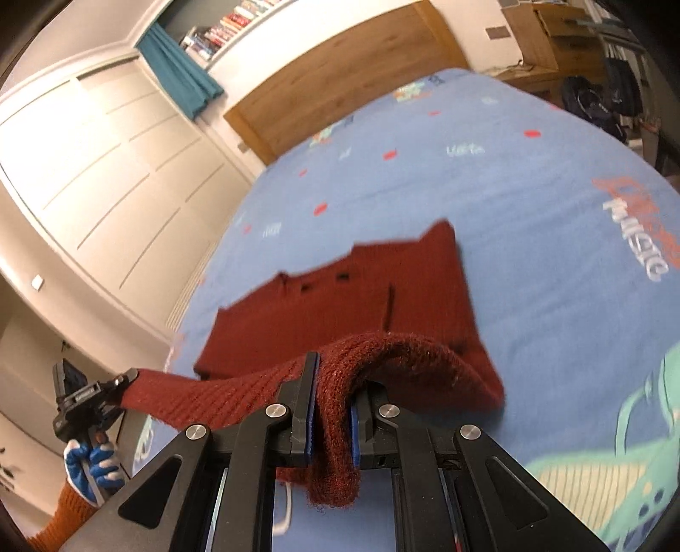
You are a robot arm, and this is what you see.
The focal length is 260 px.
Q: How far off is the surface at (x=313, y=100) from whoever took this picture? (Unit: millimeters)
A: About 1372 millimeters from the camera.
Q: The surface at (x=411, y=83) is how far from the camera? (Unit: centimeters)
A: Roughly 117.3 centimeters from the viewpoint.
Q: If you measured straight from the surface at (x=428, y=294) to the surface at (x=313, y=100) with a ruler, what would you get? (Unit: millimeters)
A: Around 1660 millimeters.
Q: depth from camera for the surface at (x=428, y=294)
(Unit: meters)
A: It's roughly 0.284 meters from the lens.
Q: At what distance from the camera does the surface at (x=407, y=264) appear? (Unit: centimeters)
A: I'd estimate 32.8 centimeters.
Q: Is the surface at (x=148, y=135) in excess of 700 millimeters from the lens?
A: yes
